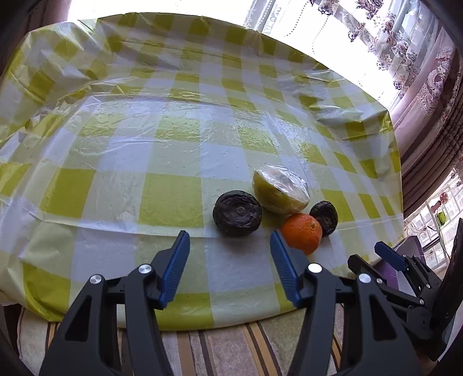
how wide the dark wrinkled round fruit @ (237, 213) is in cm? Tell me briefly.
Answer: 4.0 cm
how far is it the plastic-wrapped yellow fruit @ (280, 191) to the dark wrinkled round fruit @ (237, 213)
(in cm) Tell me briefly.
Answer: Around 4.2 cm.
